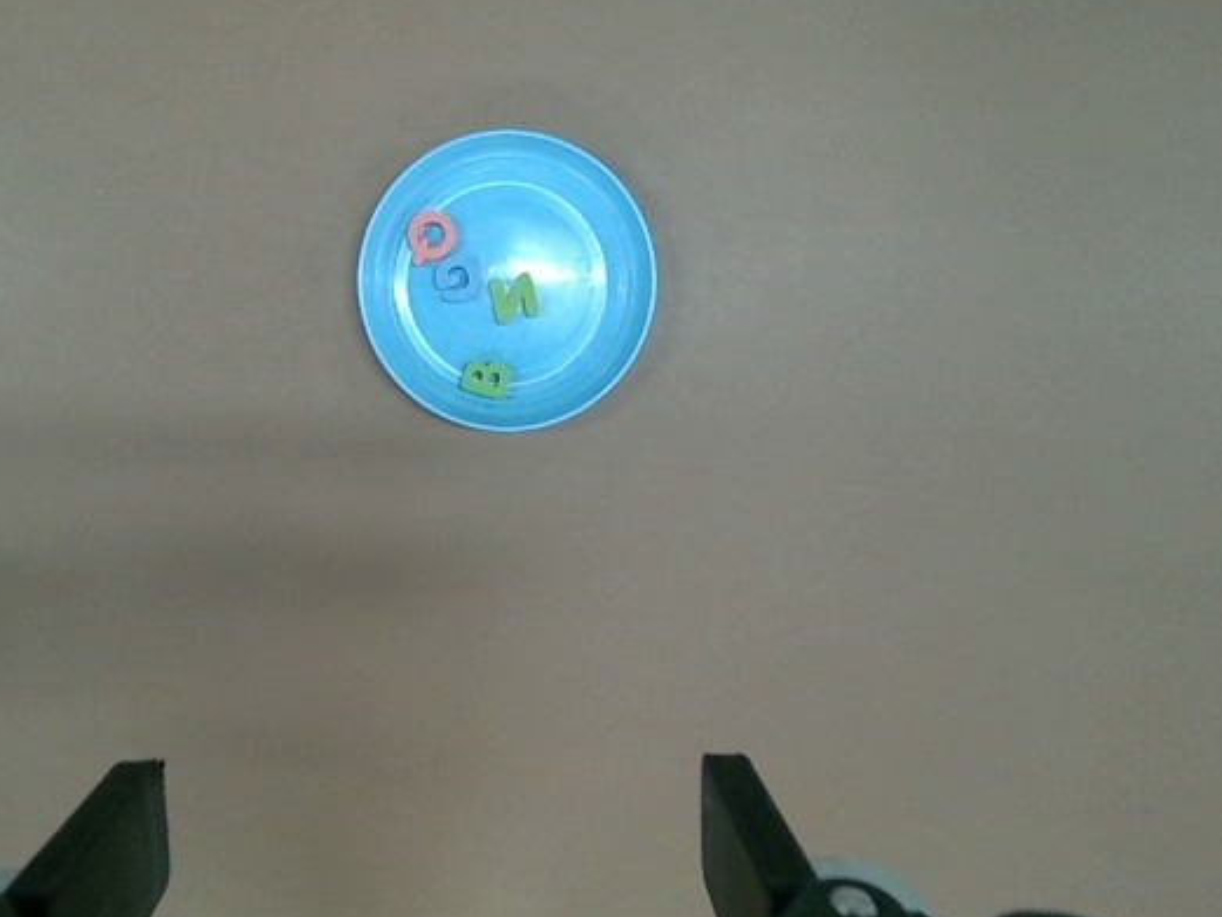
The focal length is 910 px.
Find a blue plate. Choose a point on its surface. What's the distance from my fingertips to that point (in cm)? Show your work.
Where the fingertips would meet: at (433, 772), depth ~ 16.4 cm
Blue plate: at (512, 331), depth ~ 62.3 cm
Forward = object depth - fingertip depth = 62.3 - 16.4 = 45.9 cm
Right of the fingertips ~ 2.4 cm
Down from the fingertips ~ -13.5 cm
Straight-line distance = sqrt(forward**2 + right**2 + down**2) = sqrt(45.9**2 + 2.4**2 + (-13.5)**2) = 47.9 cm
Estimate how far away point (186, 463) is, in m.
0.641
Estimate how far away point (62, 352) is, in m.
0.634
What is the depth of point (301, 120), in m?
0.615
